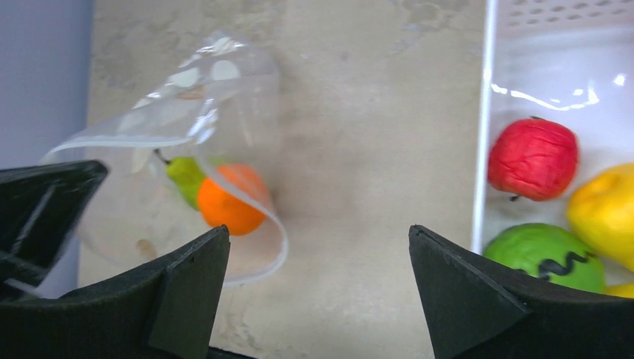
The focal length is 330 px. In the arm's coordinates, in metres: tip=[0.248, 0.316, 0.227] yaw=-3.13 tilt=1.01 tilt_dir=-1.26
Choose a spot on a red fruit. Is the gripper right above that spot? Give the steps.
Red fruit: pixel (534, 156)
Going straight down, the gripper lands at: (406, 232)
Gap right in the picture ≈ 0.110 m
Gap up in the picture ≈ 0.059 m
Picture right, in the arm's axes = (cos(yaw), sin(yaw)) = (cos(-3.13), sin(-3.13)) = (-1.000, -0.012)
Picture up, in the arm's axes = (-sin(yaw), cos(yaw)) = (0.012, -1.000)
Move = gap right × picture right + gap up × picture up = 0.110 × (-1.000, -0.012) + 0.059 × (0.012, -1.000) = (-0.109, -0.060) m
Goal = tip + move = (0.248, 0.316) + (-0.109, -0.060) = (0.139, 0.256) m
Distance to move = √((-0.109)² + (-0.060)²) = 0.124 m
Lined up (within 0.02 m)? 0.124 ≥ 0.02, so no
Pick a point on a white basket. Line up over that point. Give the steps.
White basket: pixel (558, 66)
Going straight down, the gripper lands at: (406, 232)
Gap right in the picture ≈ 0.143 m
Gap up in the picture ≈ 0.149 m
Picture right, in the arm's axes = (cos(yaw), sin(yaw)) = (cos(-3.13), sin(-3.13)) = (-1.000, -0.012)
Picture up, in the arm's axes = (-sin(yaw), cos(yaw)) = (0.012, -1.000)
Move = gap right × picture right + gap up × picture up = 0.143 × (-1.000, -0.012) + 0.149 × (0.012, -1.000) = (-0.141, -0.151) m
Goal = tip + move = (0.248, 0.316) + (-0.141, -0.151) = (0.107, 0.165) m
Distance to move = √((-0.141)² + (-0.151)²) = 0.207 m
Lined up to begin with (within 0.02 m)? 0.207 ≥ 0.02, so no
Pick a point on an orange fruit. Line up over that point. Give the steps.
Orange fruit: pixel (223, 209)
Going straight down, the gripper lands at: (406, 232)
Gap right in the picture ≈ -0.154 m
Gap up in the picture ≈ 0.022 m
Picture right, in the arm's axes = (cos(yaw), sin(yaw)) = (cos(-3.13), sin(-3.13)) = (-1.000, -0.012)
Picture up, in the arm's axes = (-sin(yaw), cos(yaw)) = (0.012, -1.000)
Move = gap right × picture right + gap up × picture up = -0.154 × (-1.000, -0.012) + 0.022 × (0.012, -1.000) = (0.154, -0.020) m
Goal = tip + move = (0.248, 0.316) + (0.154, -0.020) = (0.402, 0.296) m
Distance to move = √(0.154² + (-0.020)²) = 0.155 m
Lined up to begin with (within 0.02 m)? 0.155 ≥ 0.02, so no
